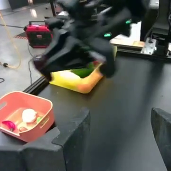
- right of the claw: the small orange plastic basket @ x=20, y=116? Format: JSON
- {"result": false}
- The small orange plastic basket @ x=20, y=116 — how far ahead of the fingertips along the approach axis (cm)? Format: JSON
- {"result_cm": 27.6}
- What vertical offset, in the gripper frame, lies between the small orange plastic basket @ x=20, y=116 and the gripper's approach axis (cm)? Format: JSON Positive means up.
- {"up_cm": -16.9}
